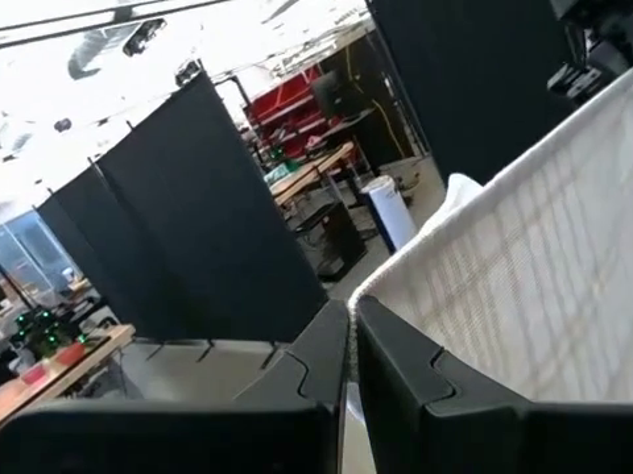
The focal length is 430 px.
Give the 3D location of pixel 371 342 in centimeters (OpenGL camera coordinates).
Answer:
(1.1, -2.1, -8.4)

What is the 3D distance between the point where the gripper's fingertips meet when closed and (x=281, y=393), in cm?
5.3

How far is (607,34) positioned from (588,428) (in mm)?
499

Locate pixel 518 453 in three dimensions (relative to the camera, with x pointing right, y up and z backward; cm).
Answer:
(1.8, -1.9, -3.7)

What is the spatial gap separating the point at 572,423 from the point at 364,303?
2.56 inches

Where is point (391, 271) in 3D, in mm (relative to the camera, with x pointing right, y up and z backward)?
(21, -10, -120)

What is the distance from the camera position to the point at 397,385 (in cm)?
6.9

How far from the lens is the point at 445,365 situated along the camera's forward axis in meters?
0.068

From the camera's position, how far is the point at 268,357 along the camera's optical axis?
9.627 feet

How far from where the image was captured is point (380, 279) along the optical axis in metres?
0.117

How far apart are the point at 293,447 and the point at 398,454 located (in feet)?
0.147

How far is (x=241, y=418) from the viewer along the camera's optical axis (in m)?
0.034

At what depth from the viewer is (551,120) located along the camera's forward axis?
1.306 meters

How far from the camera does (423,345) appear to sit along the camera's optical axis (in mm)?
75

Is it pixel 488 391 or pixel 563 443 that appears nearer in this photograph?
pixel 563 443

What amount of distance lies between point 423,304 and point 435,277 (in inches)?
0.40

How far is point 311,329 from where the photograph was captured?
0.082 m

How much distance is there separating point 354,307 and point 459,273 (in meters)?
0.056

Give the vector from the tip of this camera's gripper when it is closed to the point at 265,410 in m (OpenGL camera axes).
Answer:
(-0.015, 0.006, 0.075)

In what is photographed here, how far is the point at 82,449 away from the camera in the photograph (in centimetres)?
3.4

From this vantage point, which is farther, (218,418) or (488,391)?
(488,391)

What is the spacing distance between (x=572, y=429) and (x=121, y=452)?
0.120 feet

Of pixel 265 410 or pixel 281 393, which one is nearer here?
pixel 265 410
